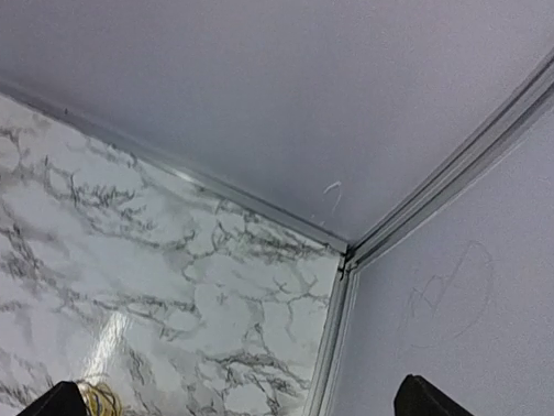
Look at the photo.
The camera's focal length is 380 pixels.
Need depth of the spot at pixel (175, 37) from the camera.
[A] 42 centimetres [B] 19 centimetres [C] 90 centimetres
[A] 42 centimetres
Need depth of the spot at pixel (425, 289) from the camera.
[A] 24 centimetres [B] 14 centimetres [C] 43 centimetres
[C] 43 centimetres
Need depth of the spot at pixel (48, 259) from the camera.
[A] 16 centimetres [B] 40 centimetres [C] 26 centimetres [D] 64 centimetres
[B] 40 centimetres
Need depth of the spot at pixel (331, 374) from the camera.
[A] 16 centimetres [B] 47 centimetres [C] 10 centimetres [D] 28 centimetres
[B] 47 centimetres
Need depth of the spot at pixel (389, 362) from the camera.
[A] 130 centimetres [B] 89 centimetres [C] 42 centimetres [D] 61 centimetres
[C] 42 centimetres
Need depth of the spot at pixel (381, 343) from the camera.
[A] 14 centimetres [B] 45 centimetres [C] 25 centimetres
[B] 45 centimetres
For this image, determine the depth of the spot at pixel (186, 351).
[A] 73 centimetres [B] 42 centimetres
[B] 42 centimetres
how far the spot at pixel (381, 343) from the spot at pixel (175, 37)
[A] 78 centimetres [B] 132 centimetres [C] 224 centimetres [D] 46 centimetres
[D] 46 centimetres
